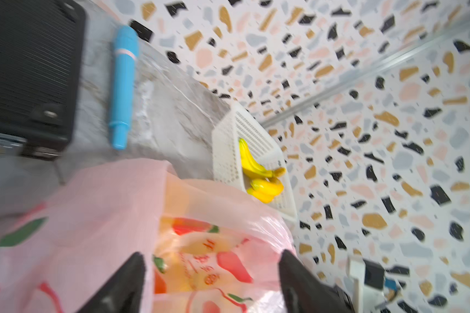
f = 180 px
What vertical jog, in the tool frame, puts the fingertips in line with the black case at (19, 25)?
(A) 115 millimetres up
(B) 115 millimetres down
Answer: (A)
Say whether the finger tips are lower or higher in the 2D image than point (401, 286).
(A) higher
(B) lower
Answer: (A)
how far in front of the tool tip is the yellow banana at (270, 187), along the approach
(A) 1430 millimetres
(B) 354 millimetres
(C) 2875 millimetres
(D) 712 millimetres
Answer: (B)
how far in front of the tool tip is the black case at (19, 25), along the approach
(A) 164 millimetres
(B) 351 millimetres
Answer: (A)
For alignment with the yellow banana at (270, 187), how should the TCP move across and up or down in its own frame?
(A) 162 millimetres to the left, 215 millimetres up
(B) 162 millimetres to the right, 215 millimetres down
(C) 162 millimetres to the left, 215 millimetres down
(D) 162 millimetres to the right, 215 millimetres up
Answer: (B)
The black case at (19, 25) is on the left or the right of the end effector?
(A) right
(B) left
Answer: (B)
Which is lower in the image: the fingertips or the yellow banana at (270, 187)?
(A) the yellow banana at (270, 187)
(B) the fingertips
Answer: (B)
